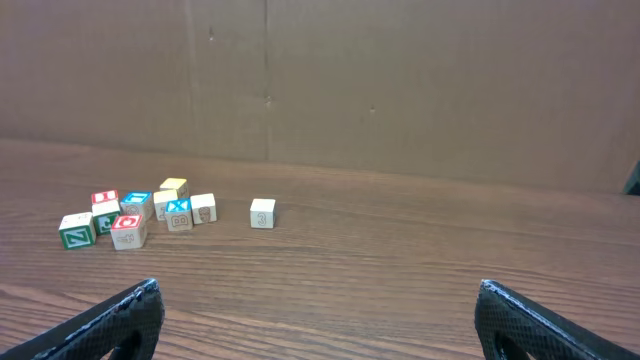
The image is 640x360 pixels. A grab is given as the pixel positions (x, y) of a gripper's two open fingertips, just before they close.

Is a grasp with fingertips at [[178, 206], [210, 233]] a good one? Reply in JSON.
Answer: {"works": false, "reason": "finger_hits_object"}

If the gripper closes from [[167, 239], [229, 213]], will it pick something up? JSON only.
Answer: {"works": false, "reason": "slips"}

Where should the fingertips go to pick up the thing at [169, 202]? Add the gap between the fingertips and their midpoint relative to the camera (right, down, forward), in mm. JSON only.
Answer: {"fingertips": [[151, 220], [220, 213]], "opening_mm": 90, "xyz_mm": [-180, 53, 446]}

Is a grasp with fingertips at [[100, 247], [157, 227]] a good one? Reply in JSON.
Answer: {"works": true}

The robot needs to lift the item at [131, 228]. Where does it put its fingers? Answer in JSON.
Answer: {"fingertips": [[107, 240], [154, 235]]}

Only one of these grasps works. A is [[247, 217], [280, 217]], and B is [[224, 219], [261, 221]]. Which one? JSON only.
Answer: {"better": "A", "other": "finger_hits_object"}

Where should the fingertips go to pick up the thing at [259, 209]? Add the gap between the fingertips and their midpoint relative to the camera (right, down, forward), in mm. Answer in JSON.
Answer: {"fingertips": [[245, 219], [282, 221]], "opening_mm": 51, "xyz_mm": [-74, 57, 448]}

